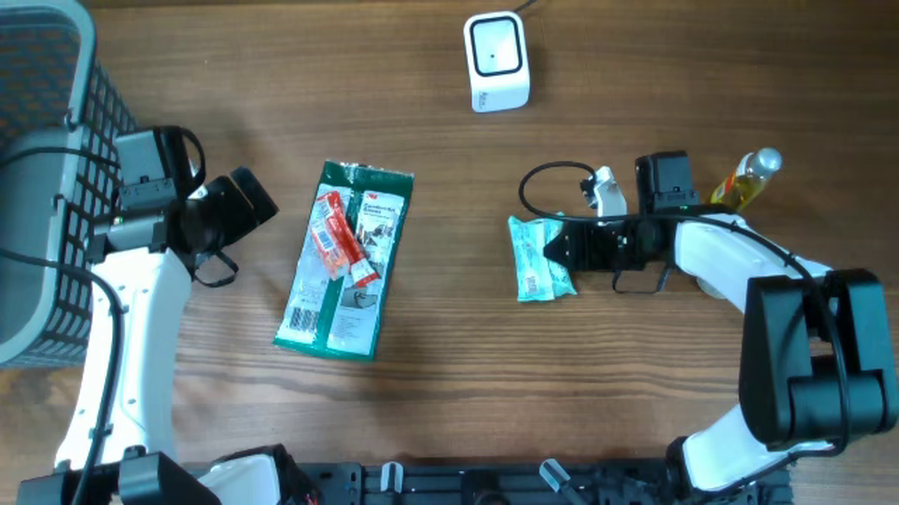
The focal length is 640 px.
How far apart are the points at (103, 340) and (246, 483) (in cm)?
22.4
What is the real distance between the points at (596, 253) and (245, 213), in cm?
42.8
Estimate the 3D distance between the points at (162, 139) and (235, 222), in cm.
13.8
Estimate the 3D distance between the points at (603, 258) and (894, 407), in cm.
39.7
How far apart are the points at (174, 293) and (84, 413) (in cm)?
11.9
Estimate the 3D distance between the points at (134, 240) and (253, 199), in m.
0.218
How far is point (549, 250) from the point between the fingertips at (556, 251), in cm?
2.5
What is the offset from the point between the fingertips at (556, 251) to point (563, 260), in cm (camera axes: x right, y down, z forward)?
0.1, 1.1, -5.1
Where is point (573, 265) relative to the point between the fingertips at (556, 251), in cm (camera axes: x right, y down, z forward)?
0.9, 1.8, -7.7
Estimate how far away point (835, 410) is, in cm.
45.9
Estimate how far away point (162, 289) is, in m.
0.504
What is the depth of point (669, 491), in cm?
71.1
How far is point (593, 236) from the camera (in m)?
0.814
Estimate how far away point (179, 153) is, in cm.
61.4
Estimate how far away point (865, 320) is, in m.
0.467
